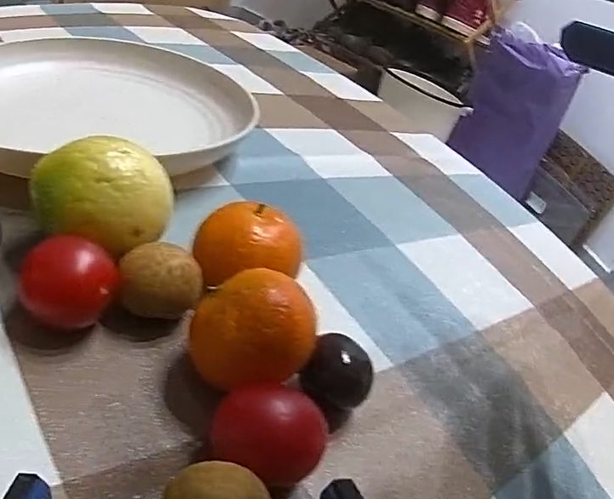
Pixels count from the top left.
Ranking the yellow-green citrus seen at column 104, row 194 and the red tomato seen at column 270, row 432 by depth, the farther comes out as the yellow-green citrus.
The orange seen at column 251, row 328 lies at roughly 0.14 m from the camera.
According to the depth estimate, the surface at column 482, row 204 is 0.38 m from the camera.
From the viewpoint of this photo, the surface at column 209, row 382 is 0.15 m away.
